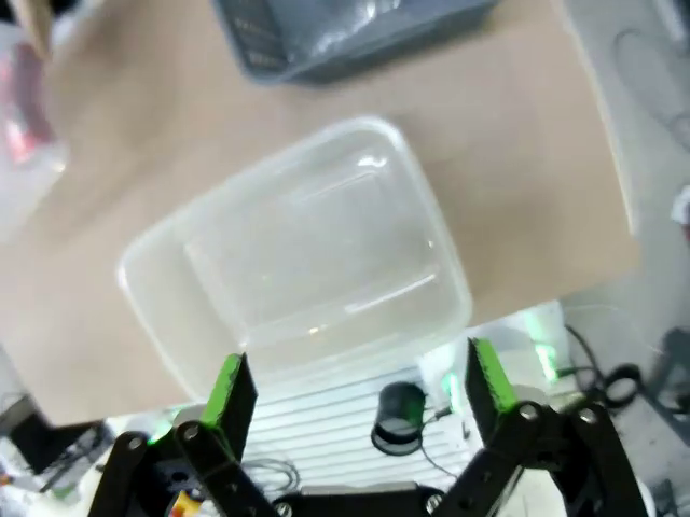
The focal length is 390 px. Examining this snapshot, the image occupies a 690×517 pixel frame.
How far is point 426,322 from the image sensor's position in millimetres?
439

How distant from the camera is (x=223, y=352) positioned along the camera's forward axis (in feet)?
1.68

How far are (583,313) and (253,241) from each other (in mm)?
1274

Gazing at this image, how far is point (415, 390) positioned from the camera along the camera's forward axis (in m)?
0.62

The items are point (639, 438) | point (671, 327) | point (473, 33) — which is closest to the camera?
point (473, 33)

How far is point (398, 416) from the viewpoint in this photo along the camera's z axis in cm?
56.2

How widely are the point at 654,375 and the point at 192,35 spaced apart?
1.87 meters

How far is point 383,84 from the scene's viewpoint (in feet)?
1.21

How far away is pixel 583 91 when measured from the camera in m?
0.33

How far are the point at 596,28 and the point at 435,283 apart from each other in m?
1.21

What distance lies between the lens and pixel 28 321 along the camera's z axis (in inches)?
24.29

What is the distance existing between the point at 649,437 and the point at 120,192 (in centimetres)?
216.0

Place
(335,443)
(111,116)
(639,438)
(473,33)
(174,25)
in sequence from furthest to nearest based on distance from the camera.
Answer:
(639,438) → (335,443) → (111,116) → (174,25) → (473,33)

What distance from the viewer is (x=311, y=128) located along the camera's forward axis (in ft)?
1.30

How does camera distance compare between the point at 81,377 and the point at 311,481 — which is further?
the point at 311,481

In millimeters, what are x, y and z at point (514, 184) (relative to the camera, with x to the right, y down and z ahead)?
(175, -84, 373)

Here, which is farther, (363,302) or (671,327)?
(671,327)

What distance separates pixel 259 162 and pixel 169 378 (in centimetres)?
36.7

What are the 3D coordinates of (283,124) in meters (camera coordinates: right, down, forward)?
(-0.067, -0.153, 0.402)

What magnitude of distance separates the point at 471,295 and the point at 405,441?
0.910ft

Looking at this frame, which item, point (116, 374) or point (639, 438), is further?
point (639, 438)

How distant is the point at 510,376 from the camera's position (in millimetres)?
465

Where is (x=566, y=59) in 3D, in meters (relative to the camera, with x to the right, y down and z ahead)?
(0.228, -0.213, 0.320)
